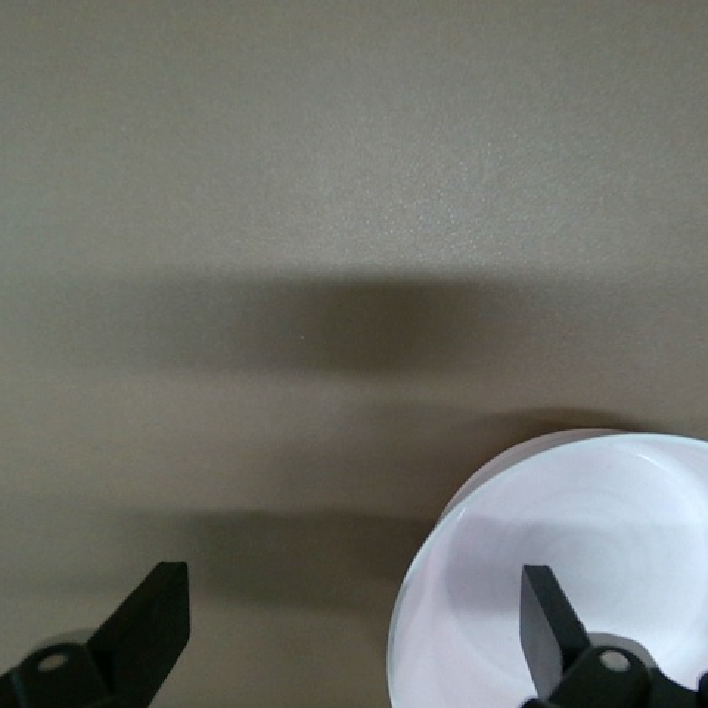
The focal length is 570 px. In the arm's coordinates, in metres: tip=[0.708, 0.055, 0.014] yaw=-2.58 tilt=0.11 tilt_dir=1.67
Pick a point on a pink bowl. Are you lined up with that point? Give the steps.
Pink bowl: pixel (654, 561)
Spot straight below the gripper: (364, 536)
Error right in the image ≈ 0.093 m
Error up in the image ≈ -0.008 m
Image right, in the arm's axes = (cos(yaw), sin(yaw)) = (cos(-2.58), sin(-2.58)) = (-0.846, -0.533)
Image up, in the arm's axes = (-sin(yaw), cos(yaw)) = (0.533, -0.846)
Move = error right × image right + error up × image up = 0.093 × (-0.846, -0.533) + (-0.008) × (0.533, -0.846) = (-0.083, -0.043) m
New position = tip + move = (0.708, 0.055) + (-0.083, -0.043) = (0.625, 0.012) m
Distance to move = √((-0.083)² + (-0.043)²) = 0.093 m
Lined up (within 0.02 m)? 0.093 ≥ 0.02, so no
